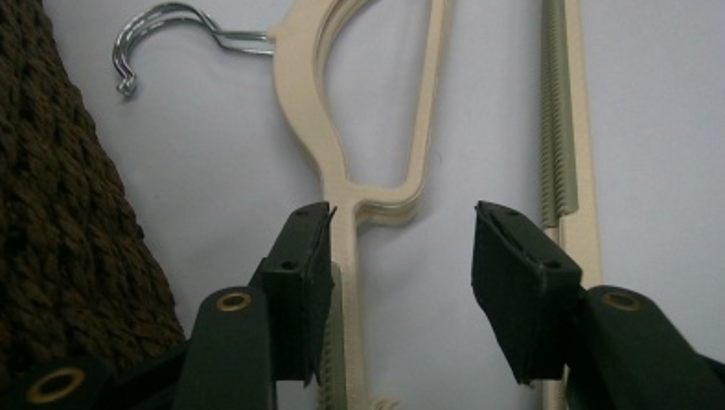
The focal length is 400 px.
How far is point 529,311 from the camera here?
2.81 inches

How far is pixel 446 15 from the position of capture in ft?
0.634

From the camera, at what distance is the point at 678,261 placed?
0.139 m

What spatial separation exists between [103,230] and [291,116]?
78 mm

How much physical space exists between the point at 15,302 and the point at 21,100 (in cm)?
7.8

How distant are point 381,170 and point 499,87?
6.6cm

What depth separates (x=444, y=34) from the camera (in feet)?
0.622

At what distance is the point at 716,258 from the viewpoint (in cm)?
13.9

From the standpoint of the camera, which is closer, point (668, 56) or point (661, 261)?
point (661, 261)

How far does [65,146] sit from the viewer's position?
0.415 ft

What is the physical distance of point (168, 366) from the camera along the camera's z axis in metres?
0.062

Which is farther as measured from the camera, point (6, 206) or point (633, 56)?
point (633, 56)

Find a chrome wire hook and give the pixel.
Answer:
(126, 35)

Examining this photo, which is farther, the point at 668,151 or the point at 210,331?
the point at 668,151

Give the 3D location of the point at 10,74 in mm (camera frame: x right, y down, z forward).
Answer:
(-103, -38, 117)

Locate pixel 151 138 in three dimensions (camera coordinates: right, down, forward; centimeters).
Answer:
(-9.3, -2.9, 17.6)

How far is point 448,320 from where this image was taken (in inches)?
5.35

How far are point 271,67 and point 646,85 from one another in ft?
0.548
